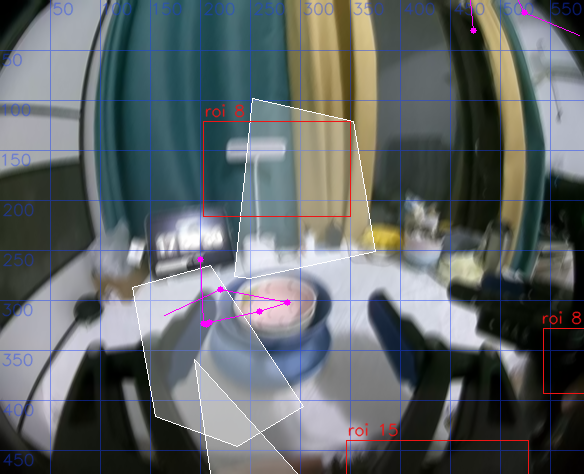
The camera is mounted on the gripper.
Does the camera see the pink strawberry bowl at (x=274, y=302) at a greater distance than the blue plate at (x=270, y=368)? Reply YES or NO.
YES
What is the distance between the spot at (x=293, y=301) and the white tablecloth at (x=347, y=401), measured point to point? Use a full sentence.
Taking depth into account, the spot at (x=293, y=301) and the white tablecloth at (x=347, y=401) are 18.3 centimetres apart.
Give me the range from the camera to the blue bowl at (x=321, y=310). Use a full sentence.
From the lens, the blue bowl at (x=321, y=310) is about 30.7 centimetres away.
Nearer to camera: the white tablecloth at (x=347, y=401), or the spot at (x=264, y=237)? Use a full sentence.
Weighing the white tablecloth at (x=347, y=401) against the spot at (x=264, y=237) for camera distance, the nearer is the white tablecloth at (x=347, y=401).
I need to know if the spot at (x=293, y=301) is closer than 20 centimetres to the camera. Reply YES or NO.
NO
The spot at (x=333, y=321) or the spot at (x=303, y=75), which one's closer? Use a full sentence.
In the comparison between the spot at (x=303, y=75) and the spot at (x=333, y=321), the closer to the camera is the spot at (x=333, y=321).
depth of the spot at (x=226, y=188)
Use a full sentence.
Along the camera's viewing axis, the spot at (x=226, y=188) is 61.2 centimetres out.
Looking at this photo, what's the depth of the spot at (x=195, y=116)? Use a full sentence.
Measured from the camera, the spot at (x=195, y=116) is 53.5 centimetres away.
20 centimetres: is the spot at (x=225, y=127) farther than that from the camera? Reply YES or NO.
YES
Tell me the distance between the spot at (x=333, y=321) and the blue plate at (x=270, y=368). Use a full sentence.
The distance from the spot at (x=333, y=321) to the blue plate at (x=270, y=368) is 16.1 centimetres.
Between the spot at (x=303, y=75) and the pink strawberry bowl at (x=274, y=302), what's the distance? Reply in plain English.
Straight-line distance, the spot at (x=303, y=75) to the pink strawberry bowl at (x=274, y=302): 57.2 centimetres.
